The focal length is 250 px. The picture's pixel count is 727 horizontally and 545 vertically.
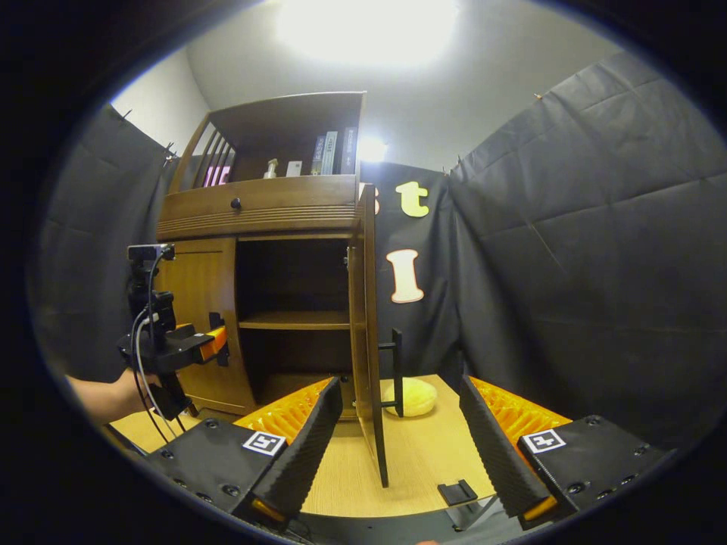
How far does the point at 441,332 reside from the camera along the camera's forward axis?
1243 millimetres

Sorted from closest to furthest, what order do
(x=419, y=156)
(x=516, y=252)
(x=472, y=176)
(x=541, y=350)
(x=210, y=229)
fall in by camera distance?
(x=210, y=229) → (x=541, y=350) → (x=516, y=252) → (x=472, y=176) → (x=419, y=156)

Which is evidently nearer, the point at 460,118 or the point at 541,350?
the point at 541,350

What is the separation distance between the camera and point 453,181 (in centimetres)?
129.7

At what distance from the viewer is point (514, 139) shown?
73.5 centimetres

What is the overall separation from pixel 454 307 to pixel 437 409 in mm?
676

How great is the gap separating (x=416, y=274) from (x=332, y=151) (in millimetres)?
846

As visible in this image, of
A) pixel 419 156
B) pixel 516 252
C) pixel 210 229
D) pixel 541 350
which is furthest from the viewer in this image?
pixel 419 156

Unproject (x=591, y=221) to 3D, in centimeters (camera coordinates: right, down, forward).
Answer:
(61.4, -17.1, 43.8)

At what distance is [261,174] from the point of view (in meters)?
0.90

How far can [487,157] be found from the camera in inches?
37.55

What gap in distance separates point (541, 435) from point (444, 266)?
131.0 centimetres

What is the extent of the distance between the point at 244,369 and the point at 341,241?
41.2 centimetres

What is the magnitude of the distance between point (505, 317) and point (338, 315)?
679mm

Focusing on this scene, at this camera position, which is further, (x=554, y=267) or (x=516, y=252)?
(x=516, y=252)

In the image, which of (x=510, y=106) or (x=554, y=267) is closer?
(x=554, y=267)

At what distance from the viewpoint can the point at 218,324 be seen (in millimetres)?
457

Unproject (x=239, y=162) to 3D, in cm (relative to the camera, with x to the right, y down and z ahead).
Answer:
(-58.1, -55.7, 90.1)

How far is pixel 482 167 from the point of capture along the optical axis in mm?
994

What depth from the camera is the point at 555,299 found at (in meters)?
0.58

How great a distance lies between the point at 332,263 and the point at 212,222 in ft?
1.56

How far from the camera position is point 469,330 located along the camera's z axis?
1016mm

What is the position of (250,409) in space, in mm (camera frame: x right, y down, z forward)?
(-305, 385, 480)
